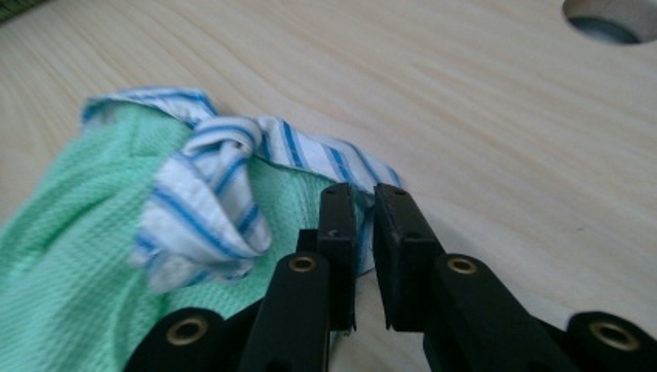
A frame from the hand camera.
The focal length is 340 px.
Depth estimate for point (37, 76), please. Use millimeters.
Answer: The picture puts point (37, 76) at a depth of 197 millimeters.
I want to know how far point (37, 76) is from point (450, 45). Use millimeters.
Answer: The 3D distance between point (37, 76) and point (450, 45) comes to 236 millimeters.
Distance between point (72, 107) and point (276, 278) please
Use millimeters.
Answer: Measured in 3D, the distance from point (72, 107) to point (276, 278) is 184 millimeters.
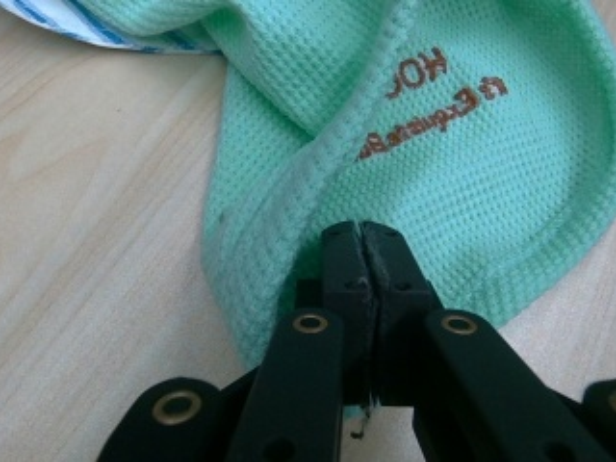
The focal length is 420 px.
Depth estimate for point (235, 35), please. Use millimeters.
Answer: The picture puts point (235, 35) at a depth of 109 millimeters.
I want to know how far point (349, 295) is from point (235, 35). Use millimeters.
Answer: The 3D distance between point (349, 295) and point (235, 35) comes to 76 millimeters.
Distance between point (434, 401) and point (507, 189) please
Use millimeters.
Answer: Measured in 3D, the distance from point (434, 401) to point (507, 189) is 78 millimeters.
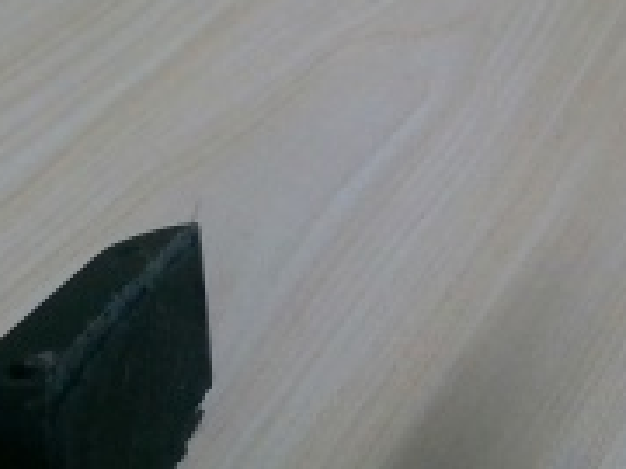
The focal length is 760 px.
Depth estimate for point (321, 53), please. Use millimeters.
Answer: The picture puts point (321, 53) at a depth of 203 millimeters.
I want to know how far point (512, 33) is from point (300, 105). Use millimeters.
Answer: The 3D distance between point (512, 33) and point (300, 105) comes to 64 millimeters.
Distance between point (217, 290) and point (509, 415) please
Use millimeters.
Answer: Measured in 3D, the distance from point (217, 290) to point (509, 415) is 69 millimeters.
